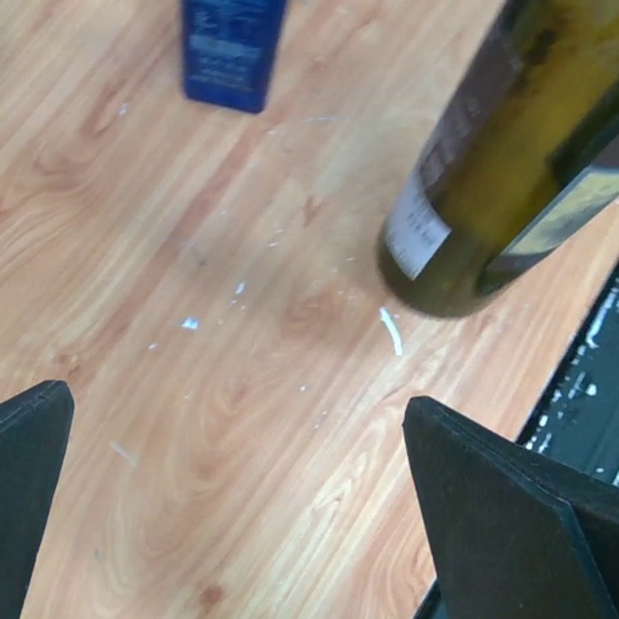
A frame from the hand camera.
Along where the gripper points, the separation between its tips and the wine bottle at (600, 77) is 0.084 metres.
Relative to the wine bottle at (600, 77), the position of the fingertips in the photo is lower.
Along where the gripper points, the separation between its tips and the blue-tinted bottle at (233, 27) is 0.256 metres.
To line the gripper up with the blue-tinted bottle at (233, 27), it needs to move 0.007 metres to the left.
